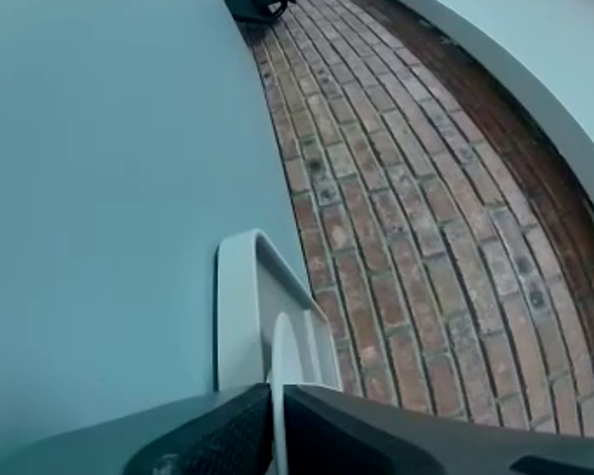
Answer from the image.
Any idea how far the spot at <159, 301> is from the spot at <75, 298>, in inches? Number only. 1.8
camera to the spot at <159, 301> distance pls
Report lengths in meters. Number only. 0.115
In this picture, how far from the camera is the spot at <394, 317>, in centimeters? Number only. 48.2
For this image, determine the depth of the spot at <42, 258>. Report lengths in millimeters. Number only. 65
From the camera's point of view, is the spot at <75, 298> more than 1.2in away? yes
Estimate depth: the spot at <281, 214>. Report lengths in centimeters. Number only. 47.9
